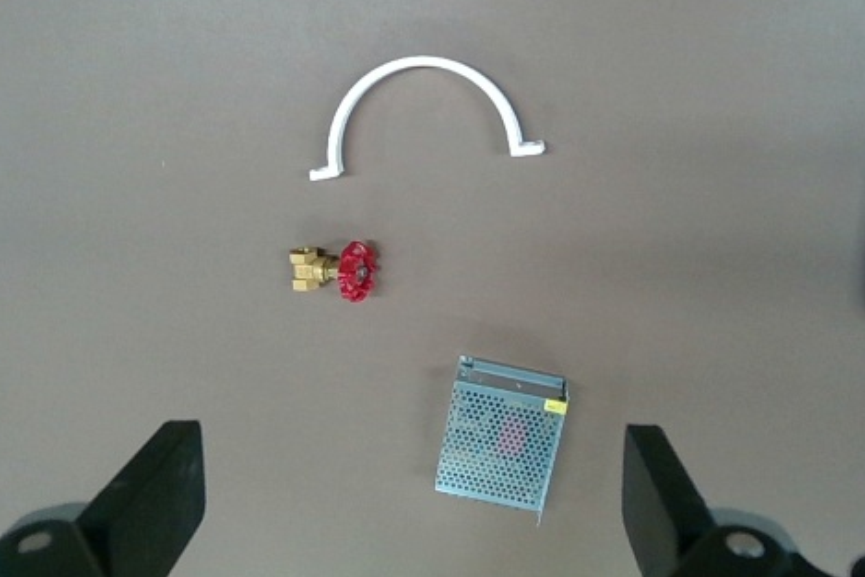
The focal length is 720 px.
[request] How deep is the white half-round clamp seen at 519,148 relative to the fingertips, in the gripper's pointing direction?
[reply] 17 inches
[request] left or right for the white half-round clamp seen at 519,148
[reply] right
